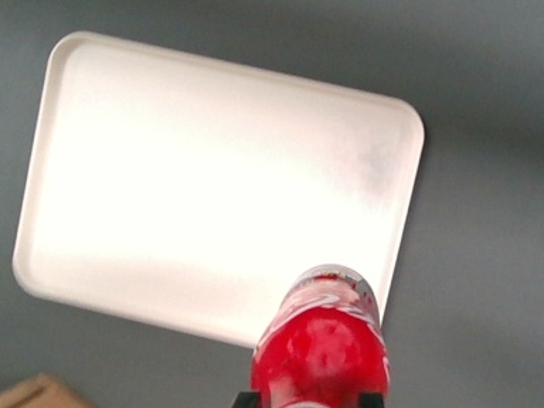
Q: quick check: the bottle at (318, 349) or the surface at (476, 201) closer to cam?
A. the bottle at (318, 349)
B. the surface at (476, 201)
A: A.
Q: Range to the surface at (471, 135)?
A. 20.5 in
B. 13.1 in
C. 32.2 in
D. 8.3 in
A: A.
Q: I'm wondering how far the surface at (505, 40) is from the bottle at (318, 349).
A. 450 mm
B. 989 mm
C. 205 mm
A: A.
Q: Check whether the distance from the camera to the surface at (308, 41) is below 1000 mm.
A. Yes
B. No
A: A.
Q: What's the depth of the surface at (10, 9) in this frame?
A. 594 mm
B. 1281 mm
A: A.
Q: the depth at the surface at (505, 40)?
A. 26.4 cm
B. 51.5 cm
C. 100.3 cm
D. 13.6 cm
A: B.
